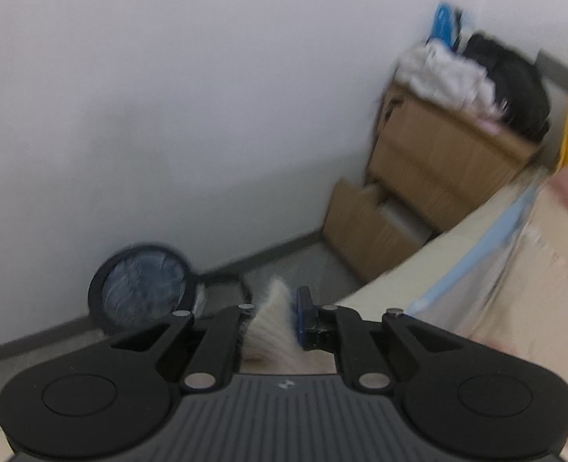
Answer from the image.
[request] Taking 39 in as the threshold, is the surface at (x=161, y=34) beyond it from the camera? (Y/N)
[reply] N
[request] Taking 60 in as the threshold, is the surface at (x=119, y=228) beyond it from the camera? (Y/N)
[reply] N
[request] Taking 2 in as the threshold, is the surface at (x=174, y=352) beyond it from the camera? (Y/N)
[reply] Y
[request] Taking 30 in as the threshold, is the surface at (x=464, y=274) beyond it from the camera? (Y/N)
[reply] N
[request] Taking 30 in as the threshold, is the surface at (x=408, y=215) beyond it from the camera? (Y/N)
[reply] Y
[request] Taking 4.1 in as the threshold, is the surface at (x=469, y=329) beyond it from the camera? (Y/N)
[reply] Y
